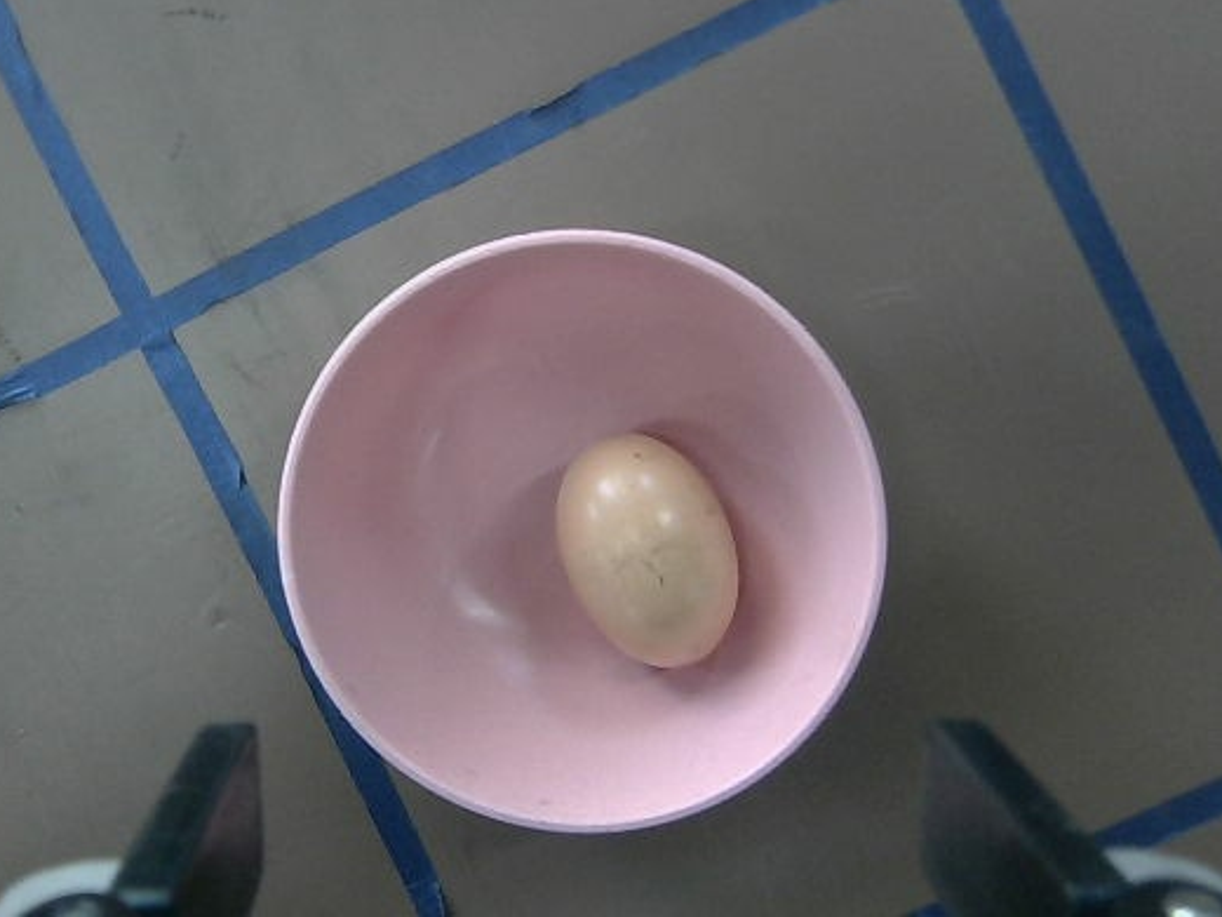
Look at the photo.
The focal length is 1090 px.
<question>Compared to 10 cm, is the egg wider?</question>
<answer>no</answer>
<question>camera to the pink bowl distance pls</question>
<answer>roughly 28.6 cm</answer>
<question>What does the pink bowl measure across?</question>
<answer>roughly 13.4 cm</answer>
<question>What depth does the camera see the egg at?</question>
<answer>roughly 25.7 cm</answer>
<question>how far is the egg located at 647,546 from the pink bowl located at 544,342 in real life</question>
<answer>roughly 6.1 cm</answer>
